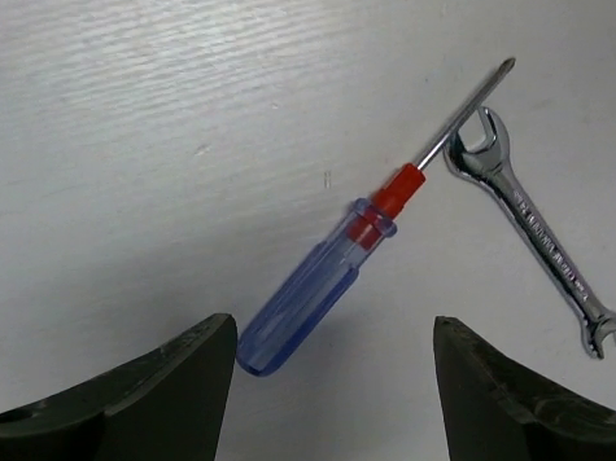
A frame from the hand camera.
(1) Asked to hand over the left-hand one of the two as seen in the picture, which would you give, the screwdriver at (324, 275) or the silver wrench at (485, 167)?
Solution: the screwdriver
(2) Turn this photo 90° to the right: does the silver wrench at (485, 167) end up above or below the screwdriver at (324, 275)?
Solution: below
